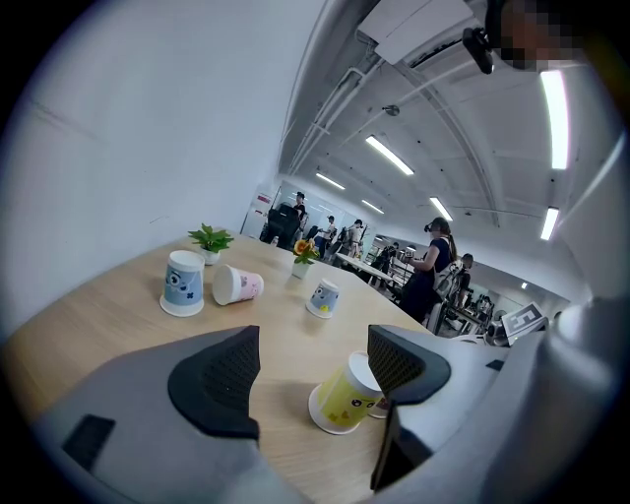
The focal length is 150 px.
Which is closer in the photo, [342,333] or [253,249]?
[342,333]

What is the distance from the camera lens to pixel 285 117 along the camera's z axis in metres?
1.517

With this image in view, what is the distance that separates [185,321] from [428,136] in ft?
13.207

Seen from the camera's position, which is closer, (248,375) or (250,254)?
(248,375)

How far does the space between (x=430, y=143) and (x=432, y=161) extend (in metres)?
0.621

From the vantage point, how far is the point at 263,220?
2.174m

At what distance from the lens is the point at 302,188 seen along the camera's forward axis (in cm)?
494.5

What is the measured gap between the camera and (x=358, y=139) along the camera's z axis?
3167 mm

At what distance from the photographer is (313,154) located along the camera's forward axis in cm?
456.5

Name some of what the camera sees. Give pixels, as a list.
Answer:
- ceiling [443, 108]

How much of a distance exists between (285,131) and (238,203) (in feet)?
5.929

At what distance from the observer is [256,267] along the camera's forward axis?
1.588 feet

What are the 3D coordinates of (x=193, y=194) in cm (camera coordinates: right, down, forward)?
(-47.0, -22.7, 45.4)

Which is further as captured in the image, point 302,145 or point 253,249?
point 302,145

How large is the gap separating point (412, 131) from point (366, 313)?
3730 millimetres

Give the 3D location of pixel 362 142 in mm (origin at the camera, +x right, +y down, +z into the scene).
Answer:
(1222, -2877, 3219)

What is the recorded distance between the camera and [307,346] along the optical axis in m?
0.240

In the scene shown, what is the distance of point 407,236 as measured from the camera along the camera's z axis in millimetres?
4698
